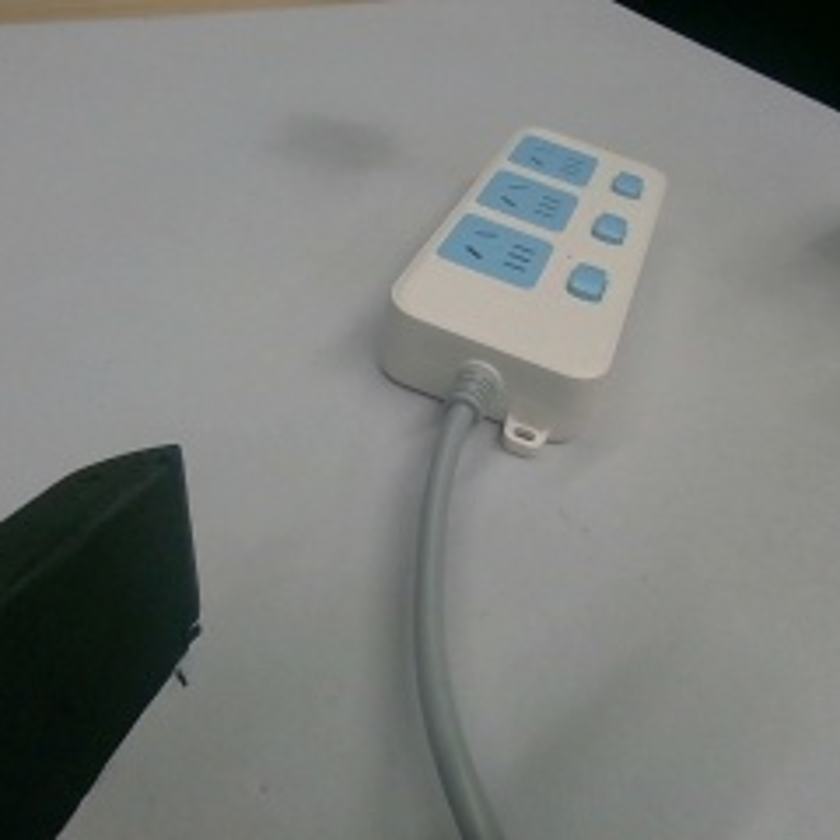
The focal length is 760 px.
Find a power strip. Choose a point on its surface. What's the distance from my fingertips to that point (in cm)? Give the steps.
Where the fingertips would meet: at (562, 463), depth: about 11.2 cm
Power strip: at (512, 295), depth: about 23.9 cm
Ahead = object depth - fingertip depth = 23.9 - 11.2 = 12.7 cm
Right of the fingertips: about -0.4 cm
Down from the fingertips: about -4.5 cm
Straight-line distance = sqrt(ahead^2 + right^2 + down^2) = sqrt(12.7^2 + (-0.4)^2 + (-4.5)^2) = 13.5 cm
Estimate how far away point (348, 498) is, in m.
0.205
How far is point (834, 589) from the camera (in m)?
0.220
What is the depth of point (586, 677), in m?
0.183
